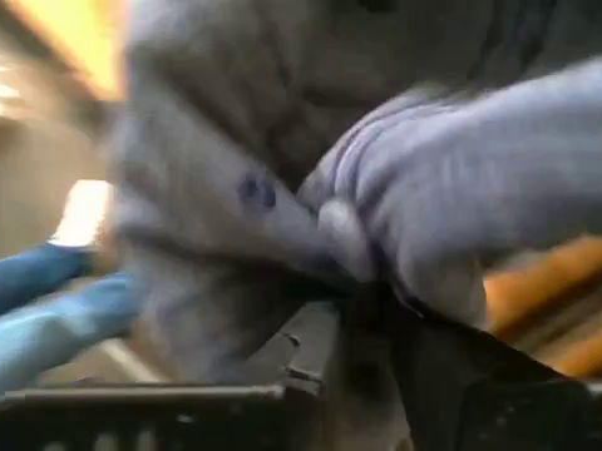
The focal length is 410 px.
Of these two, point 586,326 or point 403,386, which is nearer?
point 403,386

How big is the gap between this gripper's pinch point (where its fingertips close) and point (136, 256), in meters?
0.06

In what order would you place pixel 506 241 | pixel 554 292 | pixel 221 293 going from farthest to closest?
pixel 554 292 → pixel 221 293 → pixel 506 241

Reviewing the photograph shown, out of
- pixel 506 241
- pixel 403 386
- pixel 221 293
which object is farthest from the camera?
pixel 221 293

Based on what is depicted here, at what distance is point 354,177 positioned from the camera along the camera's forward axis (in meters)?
0.08

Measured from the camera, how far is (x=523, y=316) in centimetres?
22.1

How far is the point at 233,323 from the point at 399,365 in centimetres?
4.3

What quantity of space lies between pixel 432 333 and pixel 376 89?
0.223ft

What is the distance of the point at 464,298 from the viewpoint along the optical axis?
0.07m

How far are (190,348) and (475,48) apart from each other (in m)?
0.11

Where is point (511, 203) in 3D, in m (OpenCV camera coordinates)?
(0.034, -0.004, 0.064)

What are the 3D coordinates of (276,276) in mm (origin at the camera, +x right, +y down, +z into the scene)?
(-6, 13, 104)

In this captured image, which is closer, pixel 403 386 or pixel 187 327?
pixel 403 386

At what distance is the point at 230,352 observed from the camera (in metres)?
0.11

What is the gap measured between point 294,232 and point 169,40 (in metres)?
0.06

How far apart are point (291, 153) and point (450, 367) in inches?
2.80

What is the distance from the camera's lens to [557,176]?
0.06 metres

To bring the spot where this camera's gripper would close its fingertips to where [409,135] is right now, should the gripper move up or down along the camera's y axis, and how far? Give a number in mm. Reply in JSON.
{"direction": "up", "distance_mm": 36}

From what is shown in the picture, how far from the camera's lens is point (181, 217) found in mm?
103

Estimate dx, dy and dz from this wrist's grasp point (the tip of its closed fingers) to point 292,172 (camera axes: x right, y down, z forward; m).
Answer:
(-0.021, -0.034, 0.005)

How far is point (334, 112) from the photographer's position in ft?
0.36

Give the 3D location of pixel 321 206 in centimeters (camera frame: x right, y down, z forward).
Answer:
(0.5, -0.4, 8.8)

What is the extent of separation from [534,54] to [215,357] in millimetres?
115

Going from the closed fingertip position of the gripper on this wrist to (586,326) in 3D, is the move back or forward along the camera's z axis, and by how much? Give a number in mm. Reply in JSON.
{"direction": "forward", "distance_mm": 106}

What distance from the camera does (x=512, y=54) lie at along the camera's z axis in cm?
10.3

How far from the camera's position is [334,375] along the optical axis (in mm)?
67
